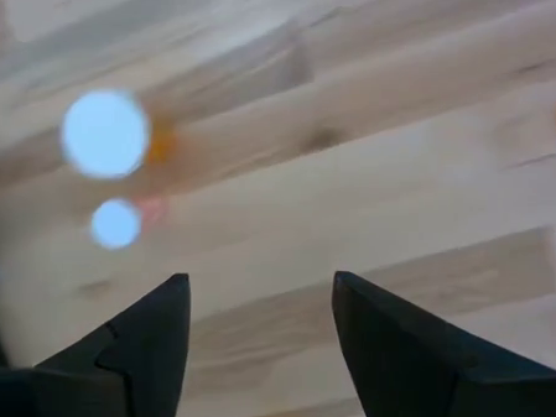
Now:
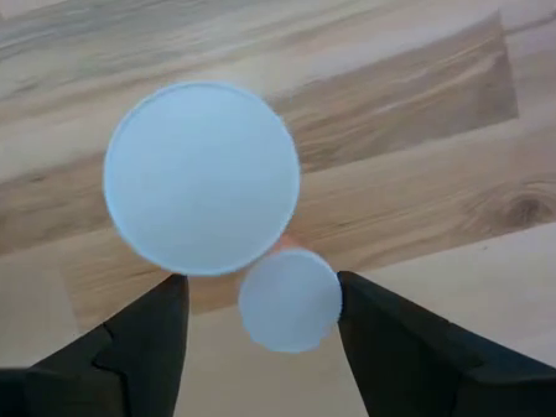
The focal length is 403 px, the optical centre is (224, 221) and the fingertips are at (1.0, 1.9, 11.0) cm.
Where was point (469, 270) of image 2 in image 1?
[291, 176]
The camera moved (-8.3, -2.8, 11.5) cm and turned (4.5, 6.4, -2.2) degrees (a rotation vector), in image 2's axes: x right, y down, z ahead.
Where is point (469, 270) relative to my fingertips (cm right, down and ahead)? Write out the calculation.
Same point in image 1: (291, 176)
Lens distortion: small
Without the rotation = (291, 176) rotated by (-4.5, -6.4, 2.2) degrees = (246, 210)
Shift in x = 246 - 469 = -223 px
Pixels from centre = 246 - 224 = 22 px
Depth = (focal length * move right - pixels from centre * move ahead) / shift = (403 * (-8.3) - 22 * 11.5) / (-223) = (-3344.9 - 253) / (-223) = -3597.9 / (-223) = 16.1 cm
Right of the camera = (x - centre x) * depth / focal length = (469 - 224) * 16.1 / 403 = 9.8 cm
Down from the camera = (y - centre y) * depth / focal length = (270 - 221) * 16.1 / 403 = 2.0 cm
From the fingertips = (right, down, depth) - fingertips = (9.8, 2.0, 16.1) - (1.0, 1.9, 11.0) = (8.8, 0.1, 5.1) cm
Would the fingertips close on that exact spot? no
